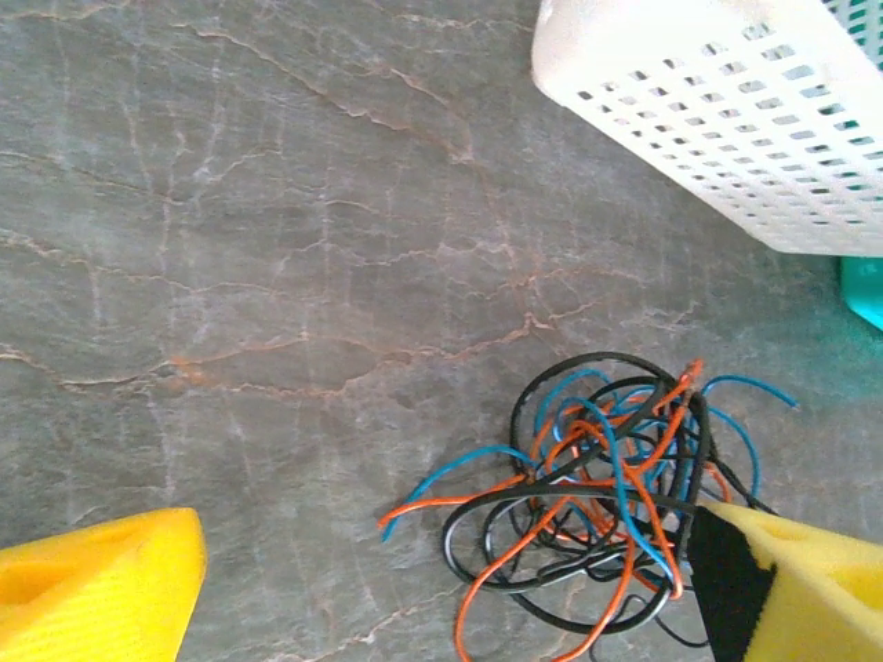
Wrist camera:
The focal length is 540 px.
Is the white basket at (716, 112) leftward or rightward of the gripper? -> right
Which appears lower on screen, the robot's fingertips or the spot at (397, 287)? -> the robot's fingertips
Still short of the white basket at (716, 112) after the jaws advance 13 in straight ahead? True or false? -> false
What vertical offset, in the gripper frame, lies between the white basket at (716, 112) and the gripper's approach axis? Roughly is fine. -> 2 in up
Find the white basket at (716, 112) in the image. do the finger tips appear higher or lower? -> lower
